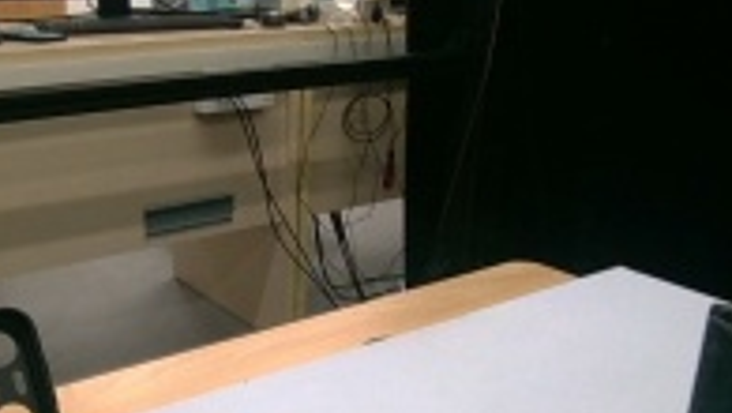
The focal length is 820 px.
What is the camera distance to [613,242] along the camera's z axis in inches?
68.33

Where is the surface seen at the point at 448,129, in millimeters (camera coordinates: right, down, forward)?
(153, -147, 1685)

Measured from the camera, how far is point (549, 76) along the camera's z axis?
68.09 inches

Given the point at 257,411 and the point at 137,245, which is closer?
the point at 257,411

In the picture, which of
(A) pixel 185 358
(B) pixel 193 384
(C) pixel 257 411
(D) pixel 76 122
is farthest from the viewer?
(D) pixel 76 122

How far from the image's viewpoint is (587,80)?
1.708 metres

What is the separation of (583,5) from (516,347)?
1201 mm

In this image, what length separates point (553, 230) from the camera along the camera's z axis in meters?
1.831

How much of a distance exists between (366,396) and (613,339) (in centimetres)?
21.2

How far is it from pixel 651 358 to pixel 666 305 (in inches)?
4.29

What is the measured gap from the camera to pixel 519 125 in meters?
1.711

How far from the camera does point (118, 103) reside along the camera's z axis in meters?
1.170

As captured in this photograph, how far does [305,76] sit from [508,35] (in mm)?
443

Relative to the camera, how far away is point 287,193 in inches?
72.89

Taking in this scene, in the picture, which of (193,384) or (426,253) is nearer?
(193,384)

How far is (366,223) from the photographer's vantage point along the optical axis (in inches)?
81.70

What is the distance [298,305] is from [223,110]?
53.8cm

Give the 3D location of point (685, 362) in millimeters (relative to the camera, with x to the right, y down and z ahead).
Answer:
(216, 110, 605)

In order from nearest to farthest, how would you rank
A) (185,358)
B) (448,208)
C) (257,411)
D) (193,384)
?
(257,411)
(193,384)
(185,358)
(448,208)

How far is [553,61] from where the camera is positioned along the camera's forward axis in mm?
1726

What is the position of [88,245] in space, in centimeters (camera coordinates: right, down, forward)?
(-55.3, 7.6, 155.9)

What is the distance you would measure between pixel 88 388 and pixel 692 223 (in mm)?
1301
